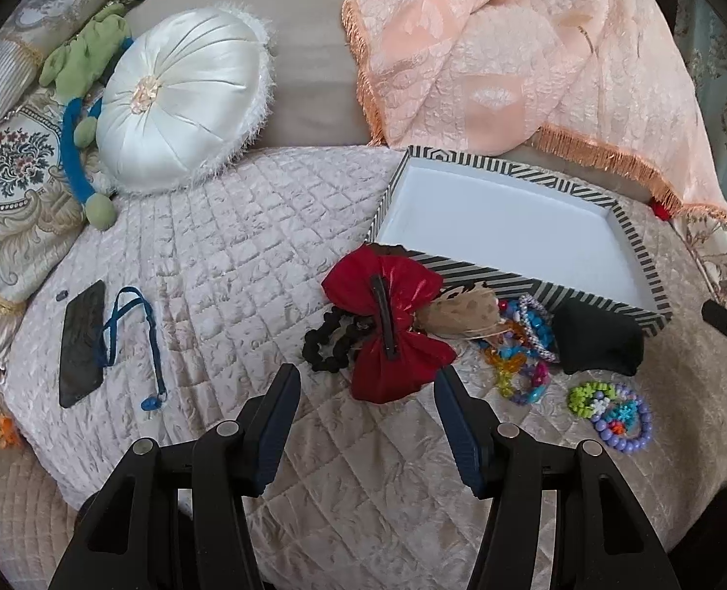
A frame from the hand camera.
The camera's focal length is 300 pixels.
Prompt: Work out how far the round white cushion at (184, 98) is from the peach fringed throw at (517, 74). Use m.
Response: 0.520 m.

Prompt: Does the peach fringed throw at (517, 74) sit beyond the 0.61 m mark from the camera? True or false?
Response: False.

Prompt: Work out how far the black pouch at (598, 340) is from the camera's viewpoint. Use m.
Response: 0.175 m.

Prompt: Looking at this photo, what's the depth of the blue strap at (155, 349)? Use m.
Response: 0.211 m.

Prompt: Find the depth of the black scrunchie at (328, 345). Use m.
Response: 0.218 m.

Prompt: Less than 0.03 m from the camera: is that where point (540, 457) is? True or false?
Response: False.

